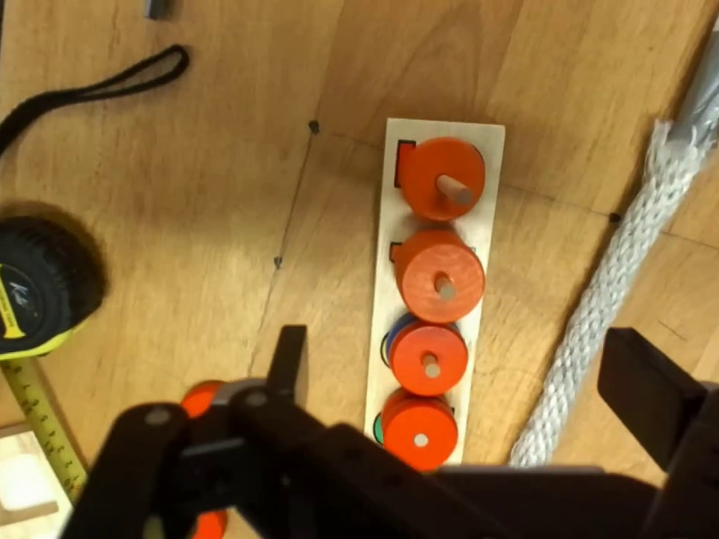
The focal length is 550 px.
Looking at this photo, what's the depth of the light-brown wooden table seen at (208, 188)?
~10.3in
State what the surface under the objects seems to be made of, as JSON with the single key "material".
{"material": "wood"}
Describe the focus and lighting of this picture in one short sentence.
The scene is evenly lit and a little soft, with the dark gripper in the foreground blurrier than the rest.
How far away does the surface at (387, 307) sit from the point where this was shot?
~10.7in
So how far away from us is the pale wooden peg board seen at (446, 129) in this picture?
~9.9in
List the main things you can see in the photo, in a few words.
Peg board with orange discs, tape measure, white braided rope, black gripper, wooden surface
